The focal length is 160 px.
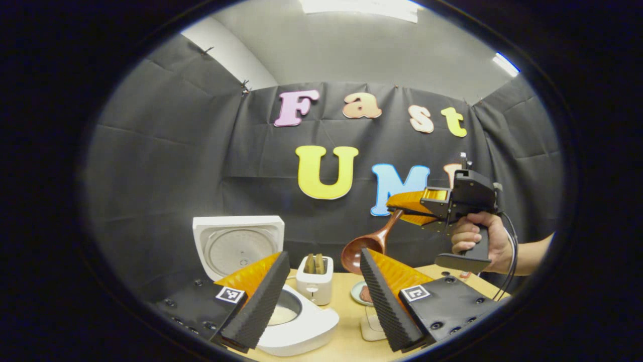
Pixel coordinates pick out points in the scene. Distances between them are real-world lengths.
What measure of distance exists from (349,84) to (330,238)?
1236 millimetres

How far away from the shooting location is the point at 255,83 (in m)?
1.640

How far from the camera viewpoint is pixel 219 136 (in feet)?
2.905

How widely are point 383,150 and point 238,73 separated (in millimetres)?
1856

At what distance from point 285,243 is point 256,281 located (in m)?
0.861

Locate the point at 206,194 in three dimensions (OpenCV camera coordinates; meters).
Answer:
(-0.696, 0.078, 0.779)

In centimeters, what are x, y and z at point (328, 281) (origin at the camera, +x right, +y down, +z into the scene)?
(2.2, 40.5, 48.1)

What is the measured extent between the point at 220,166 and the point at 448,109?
170.6 cm

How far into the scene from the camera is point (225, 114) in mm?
916

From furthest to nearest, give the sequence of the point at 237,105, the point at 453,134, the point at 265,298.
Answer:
the point at 237,105 → the point at 453,134 → the point at 265,298

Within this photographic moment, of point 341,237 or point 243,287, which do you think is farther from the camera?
point 341,237

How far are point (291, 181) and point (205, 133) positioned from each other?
2.175ft

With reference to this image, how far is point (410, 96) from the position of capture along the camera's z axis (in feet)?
2.976

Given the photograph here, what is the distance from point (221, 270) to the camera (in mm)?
329

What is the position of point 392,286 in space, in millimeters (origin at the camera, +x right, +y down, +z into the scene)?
(46, 77, 76)

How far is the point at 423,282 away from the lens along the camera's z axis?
0.238 ft

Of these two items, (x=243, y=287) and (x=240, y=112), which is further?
(x=240, y=112)

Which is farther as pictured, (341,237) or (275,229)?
(341,237)

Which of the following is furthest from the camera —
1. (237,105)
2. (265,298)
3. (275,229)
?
(237,105)

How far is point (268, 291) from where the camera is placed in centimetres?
8.2

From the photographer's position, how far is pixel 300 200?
0.901 m

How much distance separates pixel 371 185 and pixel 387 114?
55.7 cm

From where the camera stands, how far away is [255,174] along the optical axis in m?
0.935
